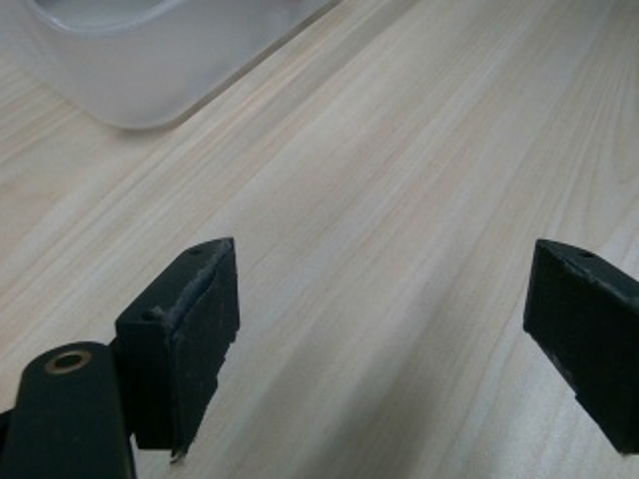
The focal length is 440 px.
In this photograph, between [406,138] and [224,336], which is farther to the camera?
[406,138]

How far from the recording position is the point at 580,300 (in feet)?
0.256

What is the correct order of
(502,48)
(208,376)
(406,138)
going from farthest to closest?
(502,48) > (406,138) > (208,376)

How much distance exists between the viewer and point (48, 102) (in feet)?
0.600

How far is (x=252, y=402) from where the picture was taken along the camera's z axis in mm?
126

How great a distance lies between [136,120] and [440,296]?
0.413ft

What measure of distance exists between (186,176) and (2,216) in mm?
63

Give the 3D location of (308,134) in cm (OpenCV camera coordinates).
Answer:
(-0.4, -4.3, 17.7)

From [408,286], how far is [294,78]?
0.108 m

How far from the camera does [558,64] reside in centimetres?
20.3

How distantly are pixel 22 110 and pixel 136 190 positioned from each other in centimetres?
6.5

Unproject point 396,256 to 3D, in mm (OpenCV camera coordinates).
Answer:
(27, 6, 150)

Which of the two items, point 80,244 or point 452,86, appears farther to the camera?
point 452,86

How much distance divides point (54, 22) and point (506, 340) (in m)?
0.161

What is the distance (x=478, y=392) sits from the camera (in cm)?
12.7

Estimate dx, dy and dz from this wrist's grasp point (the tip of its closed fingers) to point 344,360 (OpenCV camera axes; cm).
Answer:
(-0.9, 2.9, 1.9)

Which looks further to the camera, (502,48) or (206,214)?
(502,48)

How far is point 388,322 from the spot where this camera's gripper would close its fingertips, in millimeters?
32

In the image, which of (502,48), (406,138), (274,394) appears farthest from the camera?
(502,48)

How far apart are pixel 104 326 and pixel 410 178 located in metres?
0.117

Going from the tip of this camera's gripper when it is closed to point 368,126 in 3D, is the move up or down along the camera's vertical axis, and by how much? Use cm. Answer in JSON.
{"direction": "up", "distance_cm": 5.5}

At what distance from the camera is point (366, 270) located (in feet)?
0.482

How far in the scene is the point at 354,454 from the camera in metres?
0.119

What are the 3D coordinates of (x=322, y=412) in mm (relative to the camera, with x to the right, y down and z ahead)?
(1, 50, 124)

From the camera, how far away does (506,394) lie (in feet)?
0.415

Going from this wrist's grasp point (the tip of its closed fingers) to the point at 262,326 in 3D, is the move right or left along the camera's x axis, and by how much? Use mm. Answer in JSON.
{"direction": "left", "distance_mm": 34}

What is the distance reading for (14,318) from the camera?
0.138 metres
